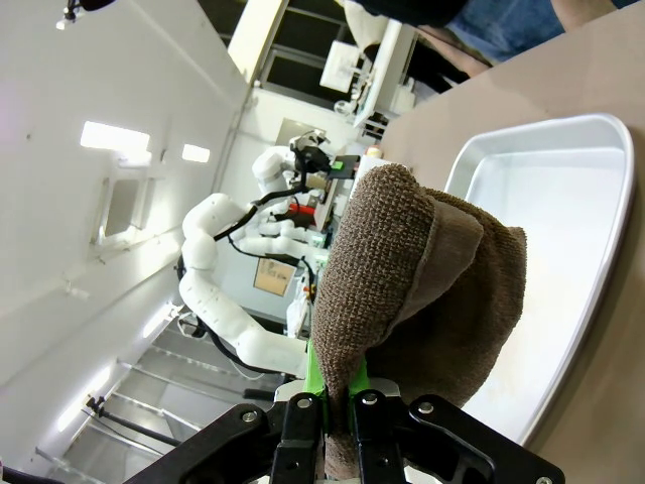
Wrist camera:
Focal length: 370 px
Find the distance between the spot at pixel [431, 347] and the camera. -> The spot at pixel [431, 347] sits about 13.5 centimeters away.
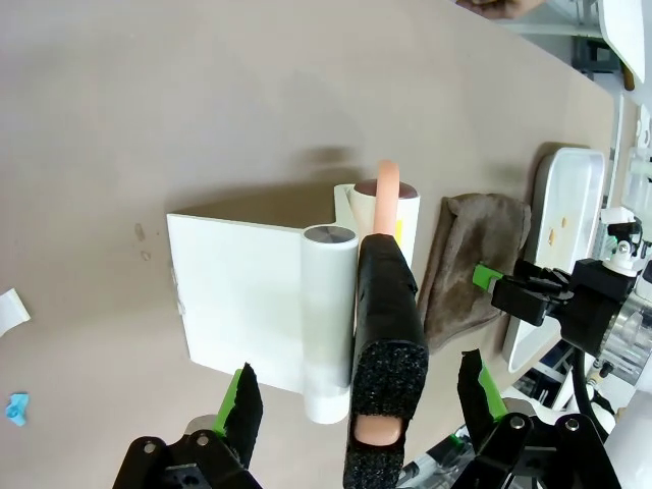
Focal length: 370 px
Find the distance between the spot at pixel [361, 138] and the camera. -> The spot at pixel [361, 138] sits about 25.2 centimeters away.
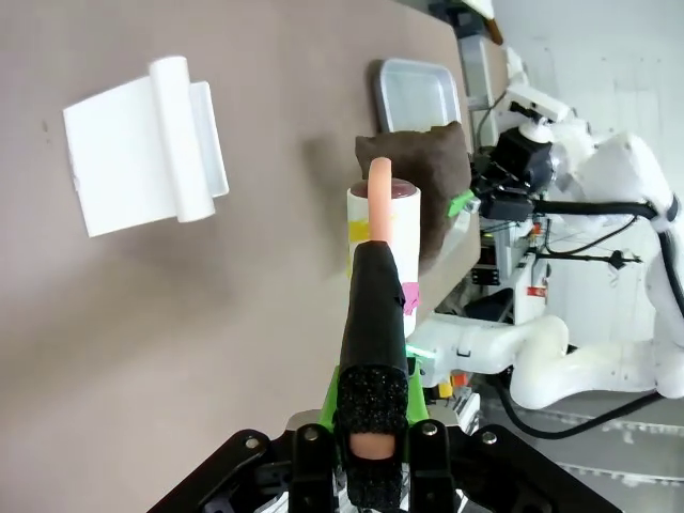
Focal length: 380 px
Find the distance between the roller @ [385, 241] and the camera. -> The roller @ [385, 241] sits about 17.9 centimeters away.
